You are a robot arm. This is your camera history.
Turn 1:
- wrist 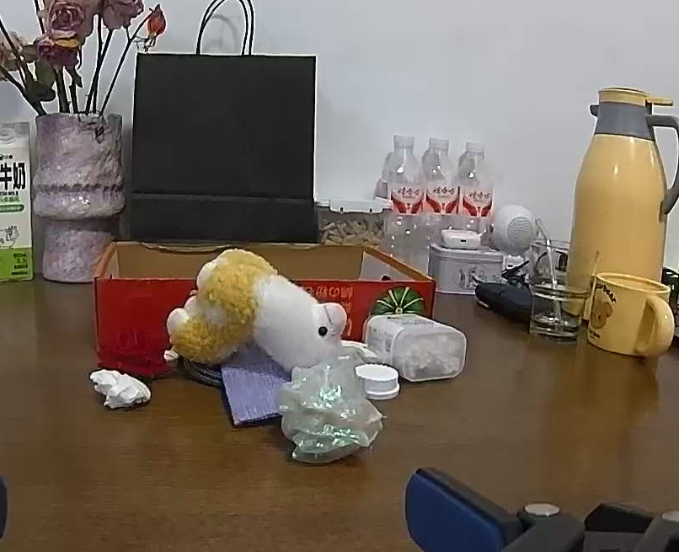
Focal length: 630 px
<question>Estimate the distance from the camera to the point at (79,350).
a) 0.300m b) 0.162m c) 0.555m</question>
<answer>c</answer>
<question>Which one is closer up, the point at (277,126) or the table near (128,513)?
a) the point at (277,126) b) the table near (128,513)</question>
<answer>b</answer>
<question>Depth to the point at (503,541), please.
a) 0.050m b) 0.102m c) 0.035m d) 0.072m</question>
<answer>b</answer>
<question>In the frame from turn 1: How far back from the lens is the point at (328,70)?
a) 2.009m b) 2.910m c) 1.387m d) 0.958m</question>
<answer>d</answer>
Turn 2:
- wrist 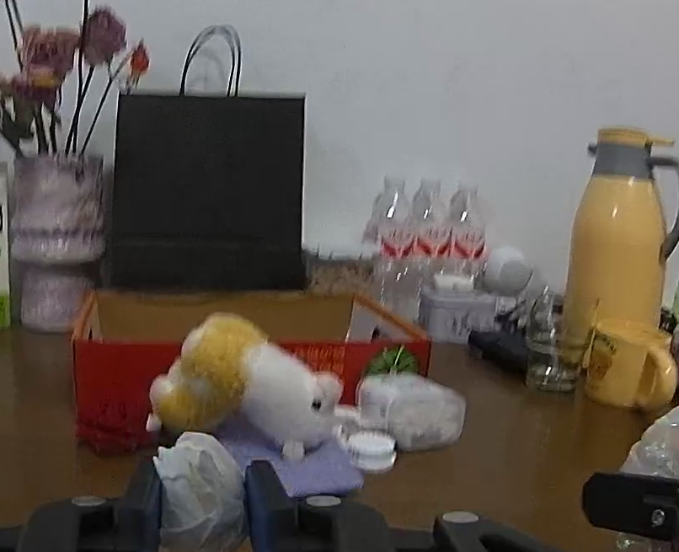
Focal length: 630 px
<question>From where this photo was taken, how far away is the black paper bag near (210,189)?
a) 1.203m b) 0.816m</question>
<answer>b</answer>
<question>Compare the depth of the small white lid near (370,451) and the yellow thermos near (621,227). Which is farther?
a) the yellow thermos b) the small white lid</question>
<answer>a</answer>
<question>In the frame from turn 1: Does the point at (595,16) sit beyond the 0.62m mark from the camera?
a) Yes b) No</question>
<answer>a</answer>
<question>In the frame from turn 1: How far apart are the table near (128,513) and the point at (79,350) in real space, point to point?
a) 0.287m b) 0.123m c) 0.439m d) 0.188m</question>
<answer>a</answer>
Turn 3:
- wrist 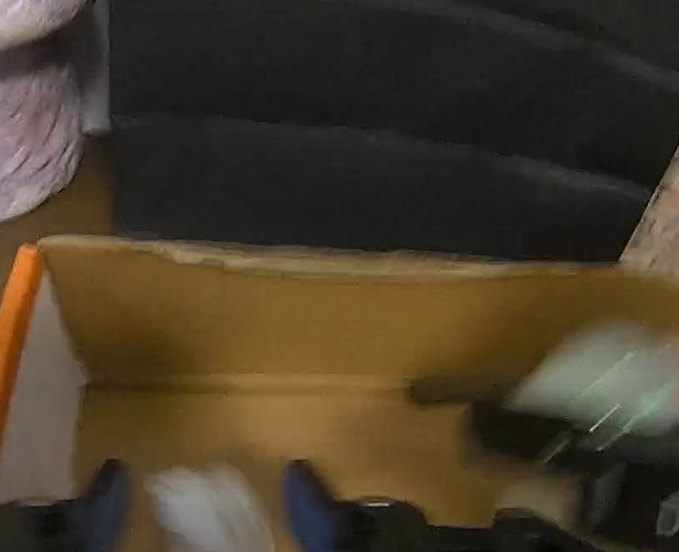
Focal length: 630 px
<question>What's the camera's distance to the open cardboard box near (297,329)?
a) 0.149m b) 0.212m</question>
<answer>b</answer>
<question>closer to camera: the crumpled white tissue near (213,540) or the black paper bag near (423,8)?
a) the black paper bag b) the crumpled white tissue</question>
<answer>b</answer>
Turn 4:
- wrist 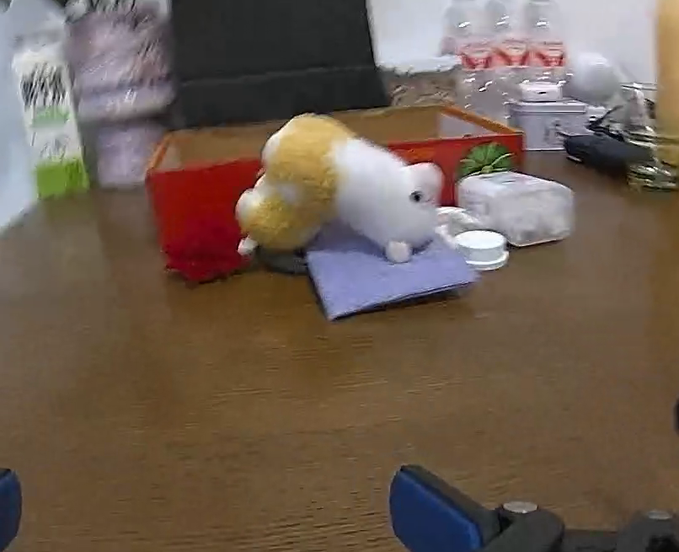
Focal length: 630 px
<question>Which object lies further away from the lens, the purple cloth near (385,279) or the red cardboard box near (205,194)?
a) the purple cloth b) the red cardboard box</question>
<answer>b</answer>
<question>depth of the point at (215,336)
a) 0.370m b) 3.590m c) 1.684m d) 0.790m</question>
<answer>a</answer>
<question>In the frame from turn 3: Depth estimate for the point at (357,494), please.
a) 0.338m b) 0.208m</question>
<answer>b</answer>
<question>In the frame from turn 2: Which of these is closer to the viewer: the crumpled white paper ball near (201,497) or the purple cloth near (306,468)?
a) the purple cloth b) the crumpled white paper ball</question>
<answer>b</answer>
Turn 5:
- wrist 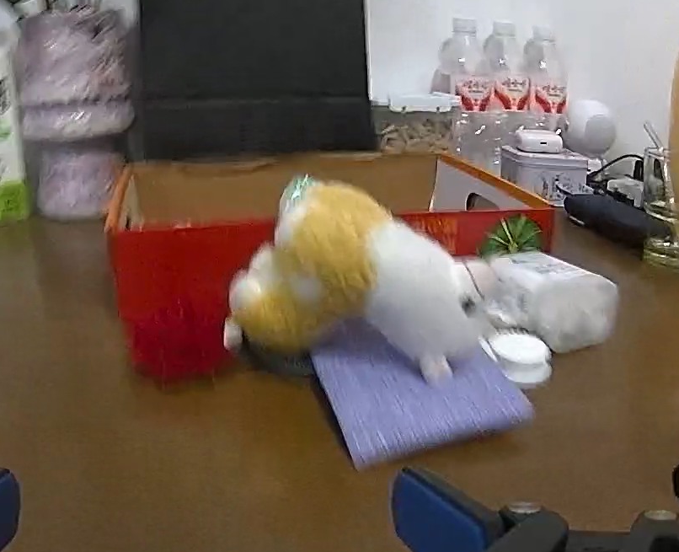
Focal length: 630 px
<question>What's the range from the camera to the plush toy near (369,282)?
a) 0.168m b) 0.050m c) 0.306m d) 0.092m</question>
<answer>c</answer>
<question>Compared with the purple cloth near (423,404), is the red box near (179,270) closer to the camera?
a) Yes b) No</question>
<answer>b</answer>
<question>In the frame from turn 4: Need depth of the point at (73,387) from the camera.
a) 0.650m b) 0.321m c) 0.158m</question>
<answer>b</answer>
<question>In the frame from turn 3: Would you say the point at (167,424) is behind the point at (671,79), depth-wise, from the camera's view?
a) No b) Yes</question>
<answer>a</answer>
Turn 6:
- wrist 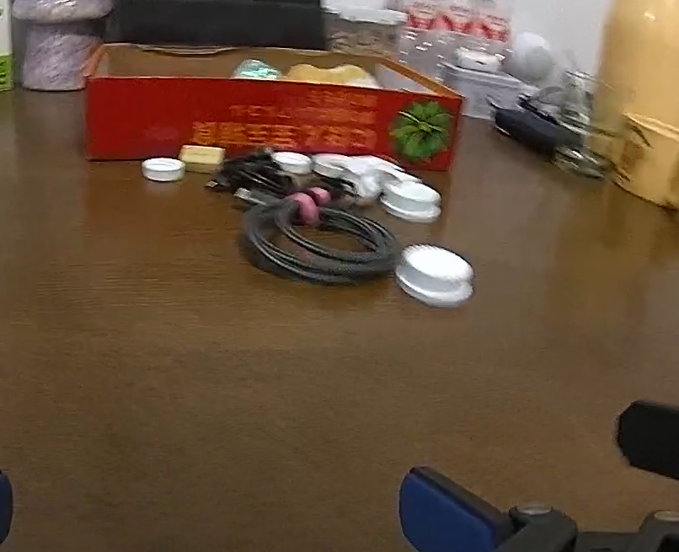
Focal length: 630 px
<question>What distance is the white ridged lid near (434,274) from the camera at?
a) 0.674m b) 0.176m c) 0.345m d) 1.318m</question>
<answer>c</answer>
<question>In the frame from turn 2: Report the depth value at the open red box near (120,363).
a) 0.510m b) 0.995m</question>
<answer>a</answer>
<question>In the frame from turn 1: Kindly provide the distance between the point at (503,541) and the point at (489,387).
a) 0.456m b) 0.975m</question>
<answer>a</answer>
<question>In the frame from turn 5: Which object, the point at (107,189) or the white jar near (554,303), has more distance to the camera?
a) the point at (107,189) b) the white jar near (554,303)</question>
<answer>a</answer>
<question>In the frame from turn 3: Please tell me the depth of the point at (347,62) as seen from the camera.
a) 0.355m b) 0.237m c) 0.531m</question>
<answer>b</answer>
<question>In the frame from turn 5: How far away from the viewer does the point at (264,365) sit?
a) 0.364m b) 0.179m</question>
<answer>a</answer>
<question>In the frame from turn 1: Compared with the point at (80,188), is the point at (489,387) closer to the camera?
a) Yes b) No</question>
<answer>a</answer>
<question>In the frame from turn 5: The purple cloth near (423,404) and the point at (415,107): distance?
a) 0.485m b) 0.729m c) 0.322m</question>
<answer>a</answer>
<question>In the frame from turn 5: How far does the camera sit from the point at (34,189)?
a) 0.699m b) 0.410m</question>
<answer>a</answer>
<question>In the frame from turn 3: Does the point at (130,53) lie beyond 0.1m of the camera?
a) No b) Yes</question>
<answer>b</answer>
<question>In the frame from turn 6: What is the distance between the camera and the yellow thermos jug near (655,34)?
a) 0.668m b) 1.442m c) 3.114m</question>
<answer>a</answer>
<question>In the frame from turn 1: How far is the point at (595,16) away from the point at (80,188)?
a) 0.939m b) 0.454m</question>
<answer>a</answer>
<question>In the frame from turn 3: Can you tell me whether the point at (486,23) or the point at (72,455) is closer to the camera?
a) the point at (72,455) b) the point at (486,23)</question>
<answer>a</answer>
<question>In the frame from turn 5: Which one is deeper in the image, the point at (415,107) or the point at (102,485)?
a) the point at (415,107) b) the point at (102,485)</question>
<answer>a</answer>
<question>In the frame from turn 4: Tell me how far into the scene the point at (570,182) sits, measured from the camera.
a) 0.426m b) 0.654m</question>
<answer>b</answer>
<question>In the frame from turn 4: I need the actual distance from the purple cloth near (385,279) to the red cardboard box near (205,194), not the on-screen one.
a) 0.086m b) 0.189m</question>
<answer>b</answer>
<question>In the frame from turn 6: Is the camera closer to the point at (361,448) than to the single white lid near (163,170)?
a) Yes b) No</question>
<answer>a</answer>
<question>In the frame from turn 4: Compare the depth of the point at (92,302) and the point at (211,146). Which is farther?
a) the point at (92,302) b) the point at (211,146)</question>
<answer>b</answer>
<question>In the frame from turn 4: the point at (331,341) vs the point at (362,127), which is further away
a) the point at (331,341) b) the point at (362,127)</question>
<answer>b</answer>
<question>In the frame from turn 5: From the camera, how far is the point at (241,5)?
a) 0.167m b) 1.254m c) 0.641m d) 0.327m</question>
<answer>c</answer>
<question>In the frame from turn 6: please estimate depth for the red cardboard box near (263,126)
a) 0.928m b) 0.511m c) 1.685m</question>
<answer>b</answer>
